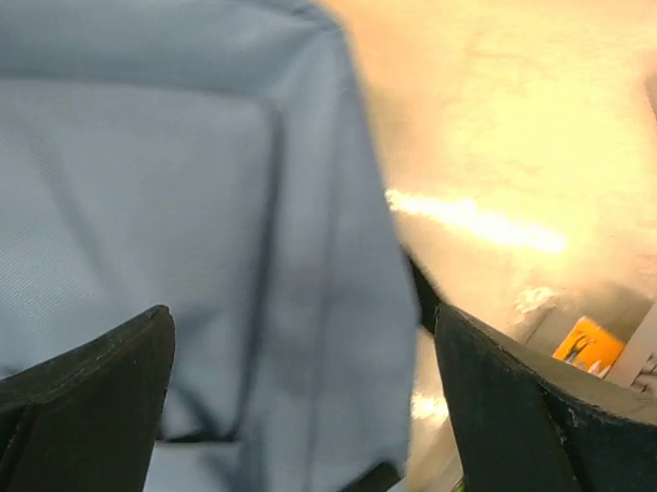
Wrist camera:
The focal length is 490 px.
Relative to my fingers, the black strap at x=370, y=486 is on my right.
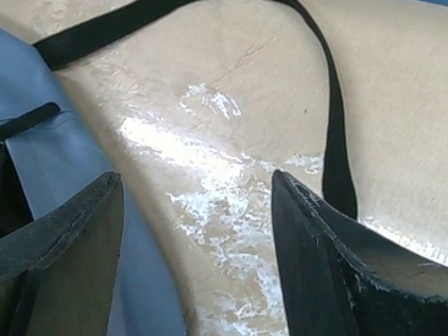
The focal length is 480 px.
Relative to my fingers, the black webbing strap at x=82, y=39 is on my left.
